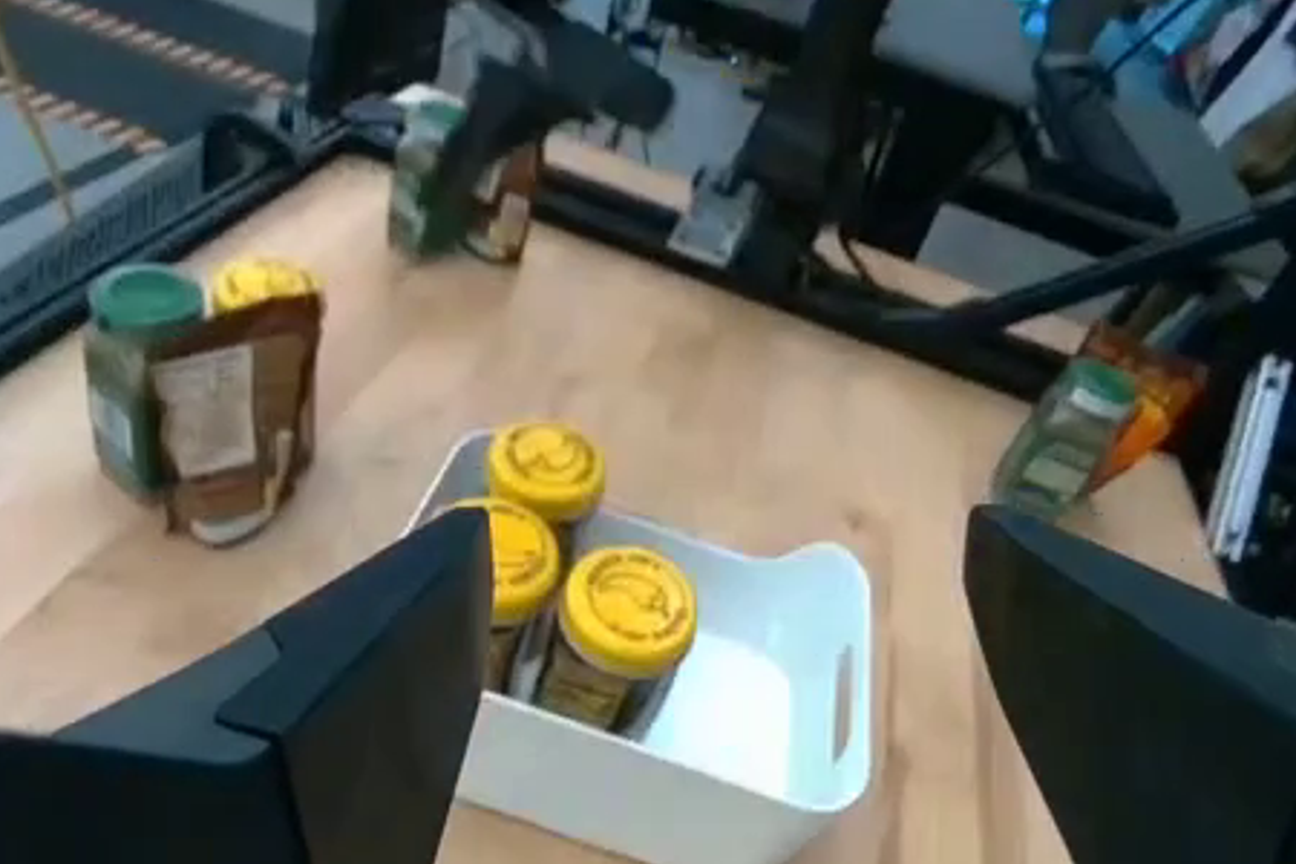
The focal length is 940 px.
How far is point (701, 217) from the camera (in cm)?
79.6
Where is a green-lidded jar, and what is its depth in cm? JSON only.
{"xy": [145, 298], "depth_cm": 39.8}
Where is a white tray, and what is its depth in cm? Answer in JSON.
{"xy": [707, 796], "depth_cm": 32.6}
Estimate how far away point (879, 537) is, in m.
0.569
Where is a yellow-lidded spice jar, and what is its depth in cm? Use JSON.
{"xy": [623, 637], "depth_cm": 31.7}
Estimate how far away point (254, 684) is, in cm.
6.5
